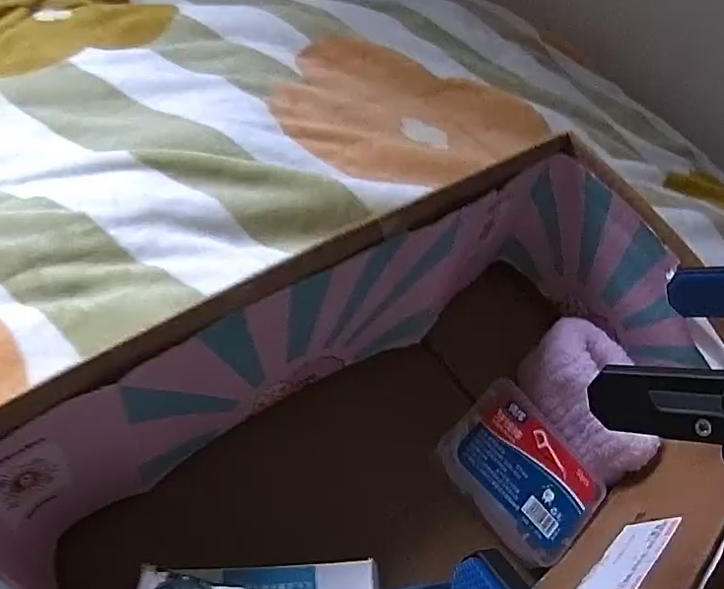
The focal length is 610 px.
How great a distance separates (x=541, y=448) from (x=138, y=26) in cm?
54.6

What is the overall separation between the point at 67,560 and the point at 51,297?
0.516 feet

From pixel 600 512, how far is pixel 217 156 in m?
0.32

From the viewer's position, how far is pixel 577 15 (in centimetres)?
83.8

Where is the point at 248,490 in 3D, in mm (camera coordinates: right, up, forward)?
(-45, -81, 239)

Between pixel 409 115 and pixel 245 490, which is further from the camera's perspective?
pixel 409 115

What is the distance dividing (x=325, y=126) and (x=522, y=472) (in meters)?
0.33

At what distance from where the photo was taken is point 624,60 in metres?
0.81

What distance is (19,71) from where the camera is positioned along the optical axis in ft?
1.57

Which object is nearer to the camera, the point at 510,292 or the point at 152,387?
the point at 152,387

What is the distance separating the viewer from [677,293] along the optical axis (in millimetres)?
221

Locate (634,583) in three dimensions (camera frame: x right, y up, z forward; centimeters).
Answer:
(10.5, -9.6, 18.7)

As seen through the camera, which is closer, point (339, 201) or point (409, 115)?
point (339, 201)

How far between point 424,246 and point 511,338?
0.365 ft

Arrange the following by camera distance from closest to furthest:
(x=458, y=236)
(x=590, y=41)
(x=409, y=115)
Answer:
(x=458, y=236) < (x=409, y=115) < (x=590, y=41)

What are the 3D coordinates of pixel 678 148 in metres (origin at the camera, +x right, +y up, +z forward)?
(0.408, 0.190, 0.680)

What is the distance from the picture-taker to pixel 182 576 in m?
0.17

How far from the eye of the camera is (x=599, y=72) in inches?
32.66

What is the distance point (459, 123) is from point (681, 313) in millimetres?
387

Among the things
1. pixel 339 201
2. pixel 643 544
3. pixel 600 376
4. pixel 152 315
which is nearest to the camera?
pixel 600 376

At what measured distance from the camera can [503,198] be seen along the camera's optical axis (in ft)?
0.92

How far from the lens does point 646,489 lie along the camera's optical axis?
0.25m

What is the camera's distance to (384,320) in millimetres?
268
